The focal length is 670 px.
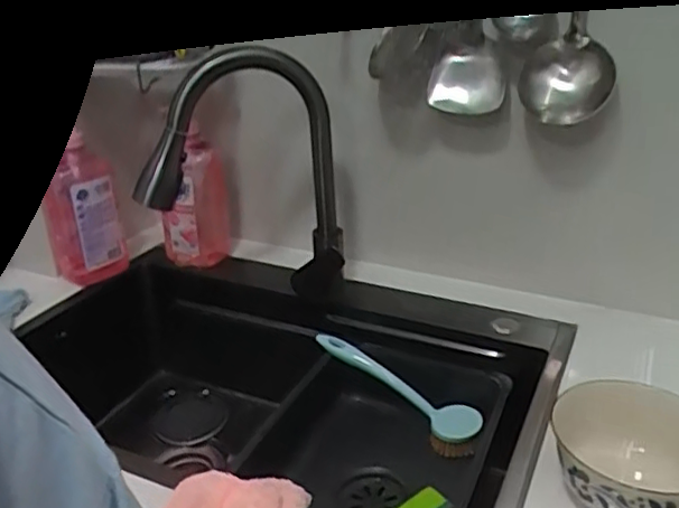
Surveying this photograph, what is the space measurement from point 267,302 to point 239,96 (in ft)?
0.943

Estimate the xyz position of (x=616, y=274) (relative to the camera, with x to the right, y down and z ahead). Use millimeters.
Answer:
(338, 25, 820)

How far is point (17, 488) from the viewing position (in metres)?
0.218

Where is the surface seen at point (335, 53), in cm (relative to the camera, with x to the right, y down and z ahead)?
(-0.5, -24.8, 83.0)

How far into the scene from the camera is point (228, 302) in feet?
3.215

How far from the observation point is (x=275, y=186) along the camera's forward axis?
93.7 centimetres

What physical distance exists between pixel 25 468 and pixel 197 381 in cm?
84.1

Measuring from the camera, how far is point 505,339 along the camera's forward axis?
80.4cm

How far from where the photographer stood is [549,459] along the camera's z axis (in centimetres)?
59.9

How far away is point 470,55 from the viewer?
2.388 ft

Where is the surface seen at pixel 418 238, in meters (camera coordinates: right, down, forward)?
(0.118, -0.023, 1.008)

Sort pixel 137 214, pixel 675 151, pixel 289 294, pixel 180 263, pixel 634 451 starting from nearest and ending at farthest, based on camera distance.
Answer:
pixel 675 151 < pixel 634 451 < pixel 289 294 < pixel 180 263 < pixel 137 214

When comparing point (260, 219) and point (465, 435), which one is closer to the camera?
point (465, 435)

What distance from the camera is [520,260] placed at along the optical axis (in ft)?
2.968

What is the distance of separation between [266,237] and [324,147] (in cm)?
25.1

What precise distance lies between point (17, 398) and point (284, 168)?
69.9cm

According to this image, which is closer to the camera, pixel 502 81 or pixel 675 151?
pixel 675 151

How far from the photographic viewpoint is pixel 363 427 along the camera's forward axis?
912 mm

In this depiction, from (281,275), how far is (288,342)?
3.77 inches

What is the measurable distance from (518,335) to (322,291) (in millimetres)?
255

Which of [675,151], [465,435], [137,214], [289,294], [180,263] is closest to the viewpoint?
[675,151]

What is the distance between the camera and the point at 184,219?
960 millimetres

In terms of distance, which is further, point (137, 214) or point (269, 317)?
point (137, 214)
